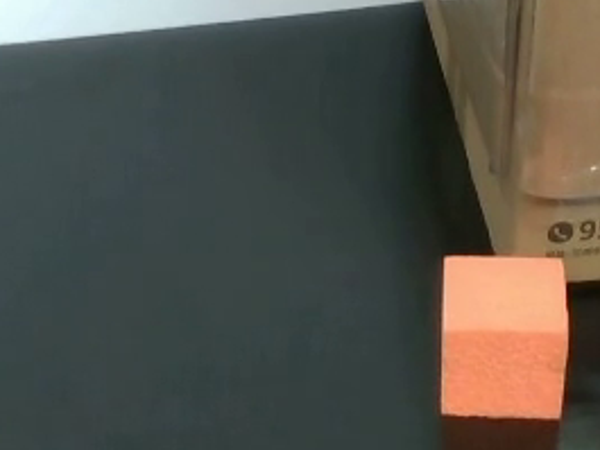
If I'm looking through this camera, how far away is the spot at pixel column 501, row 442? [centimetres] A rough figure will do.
About 41 centimetres.
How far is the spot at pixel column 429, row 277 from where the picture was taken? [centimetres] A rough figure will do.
About 47 centimetres.
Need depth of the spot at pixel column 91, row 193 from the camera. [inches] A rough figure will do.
About 21 inches.
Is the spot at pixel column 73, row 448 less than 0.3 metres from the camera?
No.
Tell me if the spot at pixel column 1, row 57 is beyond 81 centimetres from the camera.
No.
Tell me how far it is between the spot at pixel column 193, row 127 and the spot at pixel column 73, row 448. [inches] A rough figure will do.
About 7 inches.
